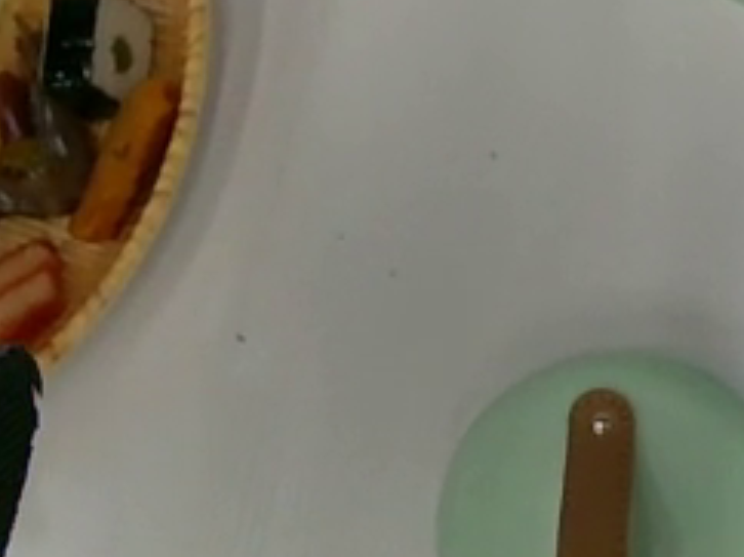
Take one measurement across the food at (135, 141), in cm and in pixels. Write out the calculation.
True span ≈ 6.2 cm
Endpoints: (95, 242), (159, 82)
Span in pixels = √((159 - 95)² + (242 - 82)²) = 172 px
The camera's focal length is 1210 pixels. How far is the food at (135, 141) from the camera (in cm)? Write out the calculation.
Depth = focal length · true span / span in pixels = 1210 · 6.2 / 172 = 43.6 cm
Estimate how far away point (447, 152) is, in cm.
41.3
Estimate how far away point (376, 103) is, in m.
0.426
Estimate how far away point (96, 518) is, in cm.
42.0
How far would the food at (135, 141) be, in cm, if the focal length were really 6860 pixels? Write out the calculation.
Depth = focal length · true span / span in pixels = 6860 · 6.2 / 172 = 247.3 cm
